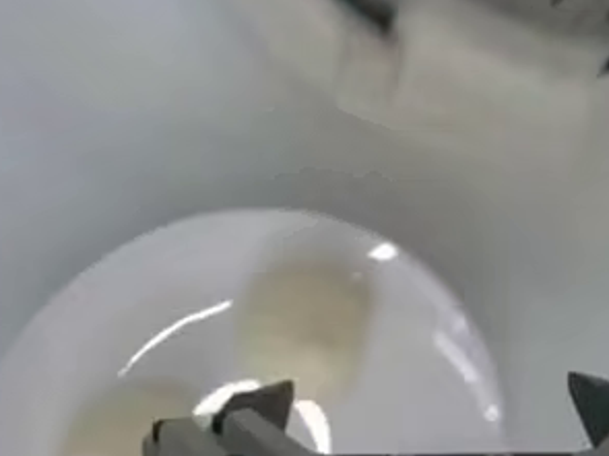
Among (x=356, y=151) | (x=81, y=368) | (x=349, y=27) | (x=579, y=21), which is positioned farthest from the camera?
(x=356, y=151)

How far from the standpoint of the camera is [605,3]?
323 mm

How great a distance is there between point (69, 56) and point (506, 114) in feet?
0.859

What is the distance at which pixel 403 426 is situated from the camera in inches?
17.43

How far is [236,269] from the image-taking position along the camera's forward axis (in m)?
0.412

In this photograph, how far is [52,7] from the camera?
404mm

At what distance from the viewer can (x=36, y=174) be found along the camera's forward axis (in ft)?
1.314

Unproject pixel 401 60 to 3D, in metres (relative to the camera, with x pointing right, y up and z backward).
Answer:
(0.036, 0.061, -0.245)

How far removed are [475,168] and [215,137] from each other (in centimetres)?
17.7

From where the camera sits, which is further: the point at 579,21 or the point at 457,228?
the point at 457,228

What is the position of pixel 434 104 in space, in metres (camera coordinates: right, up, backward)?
(0.049, 0.046, -0.250)

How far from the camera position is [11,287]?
0.398m

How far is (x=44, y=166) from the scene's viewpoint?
0.402 meters

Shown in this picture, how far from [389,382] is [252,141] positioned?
6.97 inches

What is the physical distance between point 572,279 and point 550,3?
0.234 m

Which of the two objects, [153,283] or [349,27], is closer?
[349,27]

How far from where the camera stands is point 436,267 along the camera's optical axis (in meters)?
0.455

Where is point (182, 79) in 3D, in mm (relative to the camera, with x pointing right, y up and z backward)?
(-70, 88, -419)

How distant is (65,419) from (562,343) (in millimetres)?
332

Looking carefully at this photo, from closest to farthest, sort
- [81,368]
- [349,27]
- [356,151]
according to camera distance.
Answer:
[349,27] → [81,368] → [356,151]

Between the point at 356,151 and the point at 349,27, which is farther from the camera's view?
the point at 356,151

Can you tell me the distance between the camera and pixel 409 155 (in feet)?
1.482

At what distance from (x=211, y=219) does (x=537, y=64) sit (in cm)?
22.2
